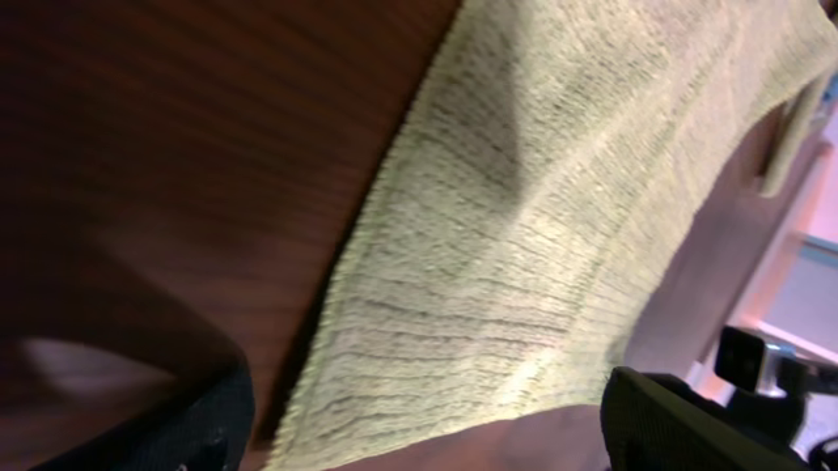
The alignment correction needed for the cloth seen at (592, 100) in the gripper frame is 6.1 cm right and 5.0 cm up.
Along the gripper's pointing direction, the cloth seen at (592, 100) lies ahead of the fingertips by 8.5 cm.
